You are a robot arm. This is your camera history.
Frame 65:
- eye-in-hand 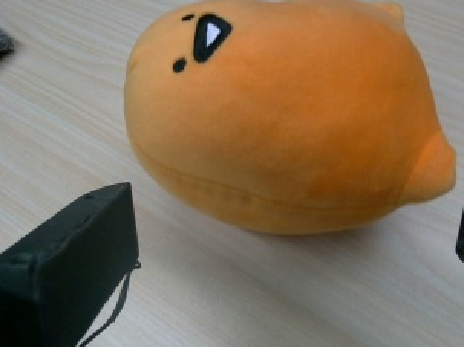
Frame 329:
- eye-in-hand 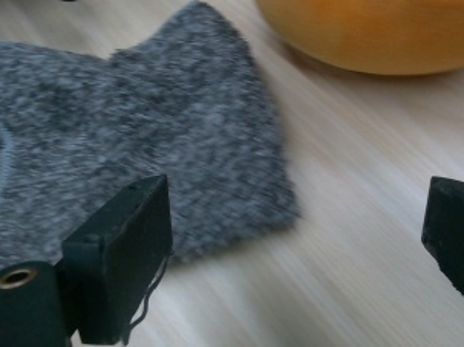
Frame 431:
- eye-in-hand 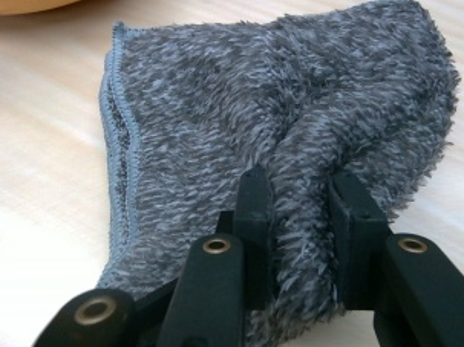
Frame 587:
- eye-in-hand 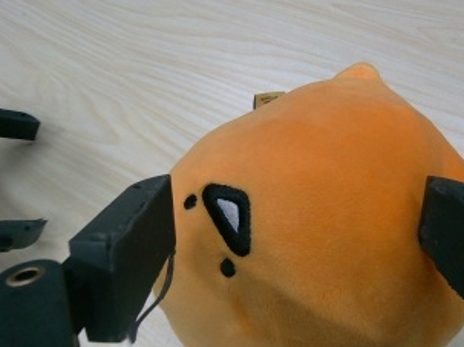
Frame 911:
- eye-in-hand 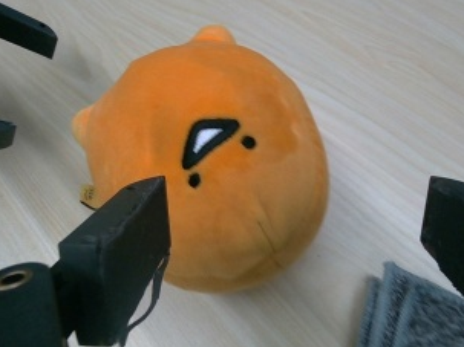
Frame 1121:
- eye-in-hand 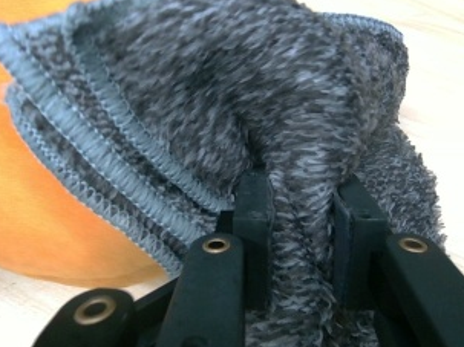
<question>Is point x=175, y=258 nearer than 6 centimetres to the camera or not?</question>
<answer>nope</answer>
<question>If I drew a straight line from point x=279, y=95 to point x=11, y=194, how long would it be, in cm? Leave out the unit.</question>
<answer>9.0</answer>
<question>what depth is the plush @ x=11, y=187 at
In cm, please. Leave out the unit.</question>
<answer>11.2</answer>
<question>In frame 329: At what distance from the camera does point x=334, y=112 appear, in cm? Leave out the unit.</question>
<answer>17.3</answer>
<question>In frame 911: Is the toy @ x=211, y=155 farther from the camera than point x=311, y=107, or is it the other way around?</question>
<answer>point x=311, y=107</answer>
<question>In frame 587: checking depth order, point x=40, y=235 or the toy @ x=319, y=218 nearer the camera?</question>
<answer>toy @ x=319, y=218</answer>
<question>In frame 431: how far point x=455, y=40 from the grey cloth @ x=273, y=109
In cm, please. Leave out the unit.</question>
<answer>15.5</answer>
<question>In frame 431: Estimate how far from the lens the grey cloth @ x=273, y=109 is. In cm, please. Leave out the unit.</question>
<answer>9.9</answer>
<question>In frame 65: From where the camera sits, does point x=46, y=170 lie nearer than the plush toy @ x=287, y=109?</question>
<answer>nope</answer>
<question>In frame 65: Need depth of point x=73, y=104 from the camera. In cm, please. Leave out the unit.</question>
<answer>25.6</answer>
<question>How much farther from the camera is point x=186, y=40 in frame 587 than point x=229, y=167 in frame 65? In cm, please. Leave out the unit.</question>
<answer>17.1</answer>
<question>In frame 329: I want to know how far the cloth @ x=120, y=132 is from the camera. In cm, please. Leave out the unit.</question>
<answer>16.1</answer>
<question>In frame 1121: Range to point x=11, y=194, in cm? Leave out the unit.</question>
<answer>11.2</answer>
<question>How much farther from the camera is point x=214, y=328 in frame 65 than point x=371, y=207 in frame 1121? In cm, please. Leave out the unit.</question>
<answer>9.6</answer>
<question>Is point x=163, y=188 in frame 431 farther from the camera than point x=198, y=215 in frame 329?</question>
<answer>nope</answer>
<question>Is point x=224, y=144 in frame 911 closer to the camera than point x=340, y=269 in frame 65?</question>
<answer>yep</answer>
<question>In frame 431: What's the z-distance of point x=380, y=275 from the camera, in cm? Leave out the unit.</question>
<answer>6.8</answer>
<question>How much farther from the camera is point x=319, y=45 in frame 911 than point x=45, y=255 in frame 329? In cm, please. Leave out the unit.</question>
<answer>14.6</answer>
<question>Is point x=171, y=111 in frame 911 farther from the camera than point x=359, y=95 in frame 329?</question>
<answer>nope</answer>
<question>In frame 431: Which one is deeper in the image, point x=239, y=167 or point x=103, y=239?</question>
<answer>point x=103, y=239</answer>
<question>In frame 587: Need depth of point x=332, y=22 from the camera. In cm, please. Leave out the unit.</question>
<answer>26.3</answer>
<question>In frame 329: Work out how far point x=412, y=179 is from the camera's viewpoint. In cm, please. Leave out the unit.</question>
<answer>15.0</answer>
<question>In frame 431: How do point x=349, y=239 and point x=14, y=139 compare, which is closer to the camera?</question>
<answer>point x=349, y=239</answer>
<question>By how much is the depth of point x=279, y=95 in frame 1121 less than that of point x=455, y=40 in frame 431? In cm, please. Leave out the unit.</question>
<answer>9.3</answer>
